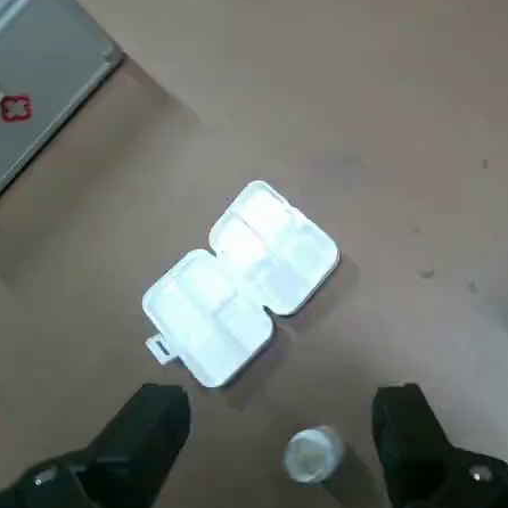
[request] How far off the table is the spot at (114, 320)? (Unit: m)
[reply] Approx. 0.000 m
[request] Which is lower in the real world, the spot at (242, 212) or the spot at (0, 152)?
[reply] The spot at (242, 212)
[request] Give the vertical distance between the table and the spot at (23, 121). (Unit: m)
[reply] Approx. 0.043 m
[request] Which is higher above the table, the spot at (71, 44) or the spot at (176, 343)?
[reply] The spot at (71, 44)
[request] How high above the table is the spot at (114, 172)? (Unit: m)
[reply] Approx. 0.000 m
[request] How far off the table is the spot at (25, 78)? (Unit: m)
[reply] Approx. 0.070 m
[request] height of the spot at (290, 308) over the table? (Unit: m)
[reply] Approx. 0.016 m
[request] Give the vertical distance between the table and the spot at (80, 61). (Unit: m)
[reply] Approx. 0.041 m
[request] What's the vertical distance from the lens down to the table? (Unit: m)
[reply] Approx. 0.347 m
